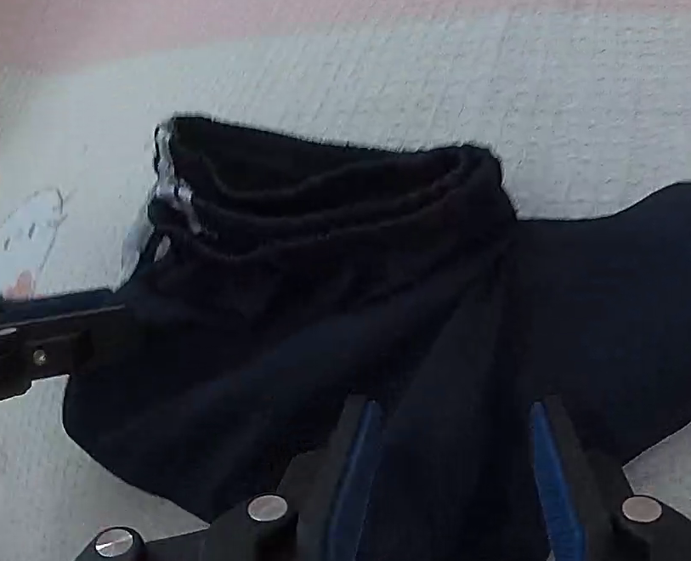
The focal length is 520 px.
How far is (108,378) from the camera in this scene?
0.22 m

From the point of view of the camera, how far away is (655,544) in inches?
2.46

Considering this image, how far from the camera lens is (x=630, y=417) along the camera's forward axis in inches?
6.28

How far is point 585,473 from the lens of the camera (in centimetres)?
8.8

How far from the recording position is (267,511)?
0.08 meters
